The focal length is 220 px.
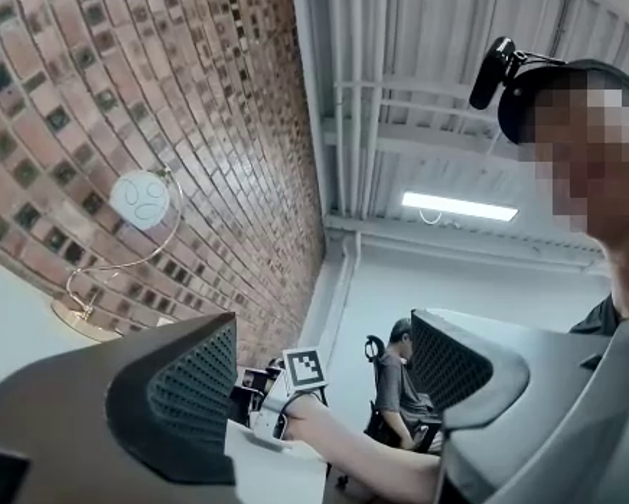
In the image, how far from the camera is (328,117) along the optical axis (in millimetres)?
2065

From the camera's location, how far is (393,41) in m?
1.181

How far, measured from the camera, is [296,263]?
2179 millimetres

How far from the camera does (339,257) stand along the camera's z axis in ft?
11.680

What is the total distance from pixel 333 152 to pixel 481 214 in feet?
5.759

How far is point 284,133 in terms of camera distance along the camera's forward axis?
123.0 cm

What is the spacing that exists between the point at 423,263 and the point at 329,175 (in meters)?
1.964

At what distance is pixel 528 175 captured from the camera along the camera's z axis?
1.794 meters

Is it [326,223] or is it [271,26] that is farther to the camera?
[326,223]

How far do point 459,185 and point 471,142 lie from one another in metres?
0.722

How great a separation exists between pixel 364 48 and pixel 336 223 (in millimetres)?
2116

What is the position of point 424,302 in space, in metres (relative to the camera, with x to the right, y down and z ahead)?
(1.542, 0.763, 2.917)

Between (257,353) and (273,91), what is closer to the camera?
(273,91)

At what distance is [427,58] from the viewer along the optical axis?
3.987 ft

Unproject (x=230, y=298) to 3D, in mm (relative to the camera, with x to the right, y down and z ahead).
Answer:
(-445, 254, 1143)

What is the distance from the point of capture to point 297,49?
1.024 meters

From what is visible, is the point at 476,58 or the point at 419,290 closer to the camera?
the point at 476,58
